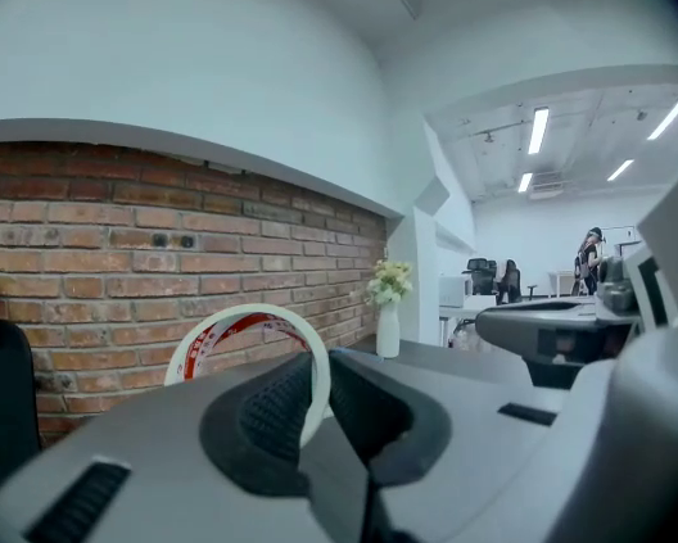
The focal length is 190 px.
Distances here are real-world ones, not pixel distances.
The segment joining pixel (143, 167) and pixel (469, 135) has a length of 149 inches.
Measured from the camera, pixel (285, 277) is 26 inches away.
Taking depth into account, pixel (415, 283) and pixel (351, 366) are 43 inches apart.
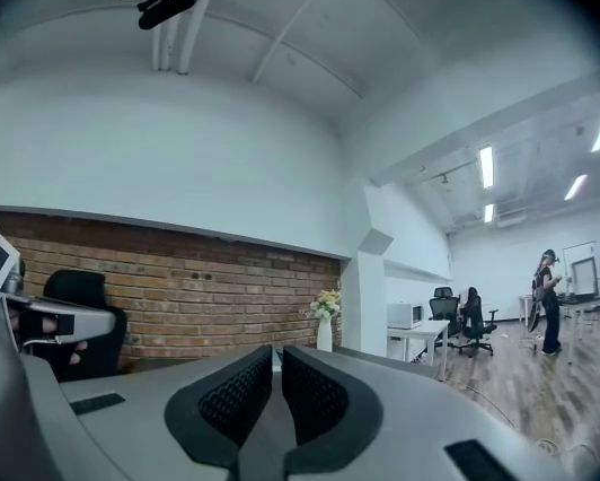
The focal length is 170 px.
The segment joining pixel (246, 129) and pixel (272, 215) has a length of 27 inches.
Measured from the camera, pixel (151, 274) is 26 inches away.
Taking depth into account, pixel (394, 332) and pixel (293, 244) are 54 inches apart.
